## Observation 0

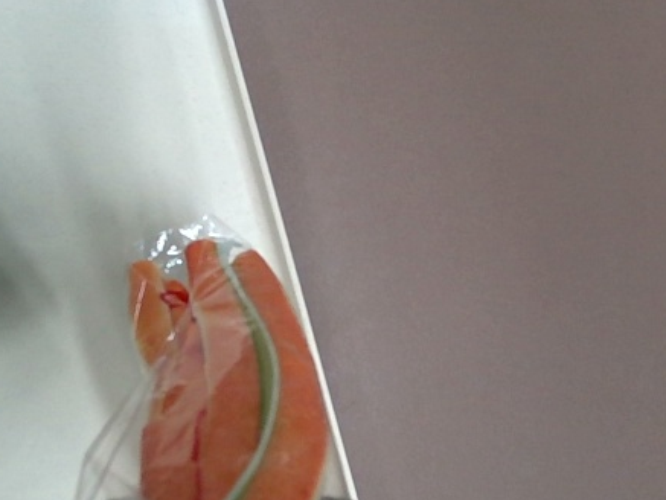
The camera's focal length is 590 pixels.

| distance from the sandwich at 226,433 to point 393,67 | 23cm. |
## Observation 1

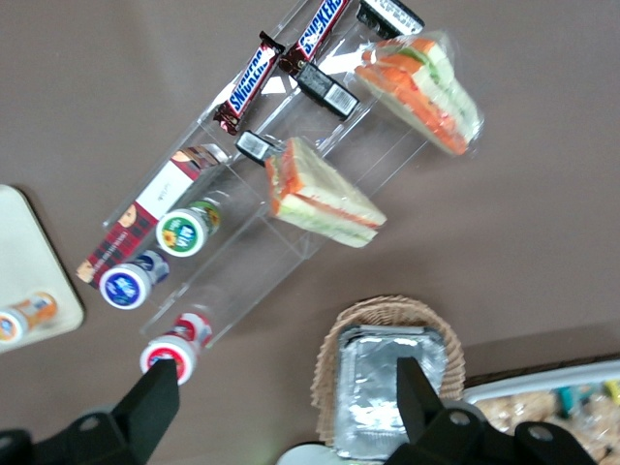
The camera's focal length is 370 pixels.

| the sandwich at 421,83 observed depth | 32cm. |
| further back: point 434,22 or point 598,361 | Point 598,361. |
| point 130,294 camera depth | 45cm. |
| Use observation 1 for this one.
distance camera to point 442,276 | 60cm. |
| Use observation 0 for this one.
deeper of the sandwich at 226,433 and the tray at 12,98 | The tray. |
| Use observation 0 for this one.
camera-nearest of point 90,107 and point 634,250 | Point 90,107. |
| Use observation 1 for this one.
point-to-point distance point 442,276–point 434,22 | 38cm. |
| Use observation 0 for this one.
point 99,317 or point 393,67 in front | Point 99,317. |
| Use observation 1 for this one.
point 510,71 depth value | 53cm. |
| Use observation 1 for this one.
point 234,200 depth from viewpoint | 59cm. |
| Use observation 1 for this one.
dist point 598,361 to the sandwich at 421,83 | 60cm. |
